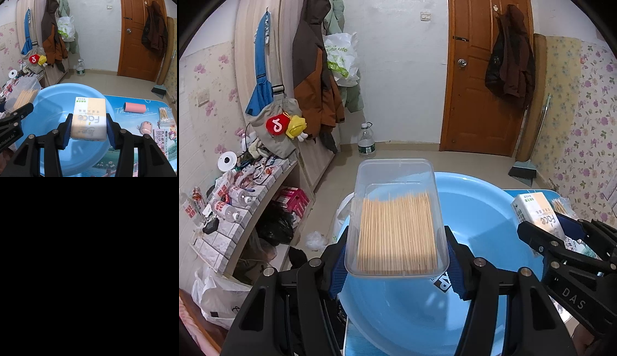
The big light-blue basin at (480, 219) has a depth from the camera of 0.243 m.
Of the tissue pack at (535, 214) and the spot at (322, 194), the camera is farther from the spot at (322, 194).
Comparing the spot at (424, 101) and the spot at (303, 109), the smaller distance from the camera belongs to the spot at (303, 109).
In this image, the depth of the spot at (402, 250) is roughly 0.100 m.
